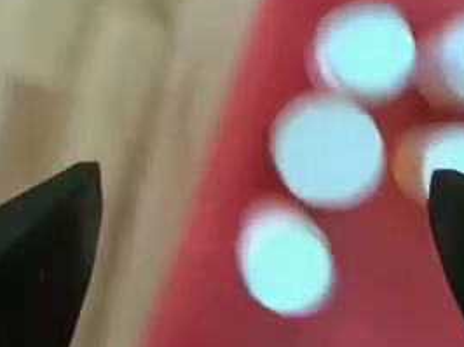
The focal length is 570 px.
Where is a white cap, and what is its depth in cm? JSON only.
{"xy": [327, 140], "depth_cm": 24.0}
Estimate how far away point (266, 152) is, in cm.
30.8
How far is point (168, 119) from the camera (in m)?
0.310
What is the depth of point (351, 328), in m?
0.304
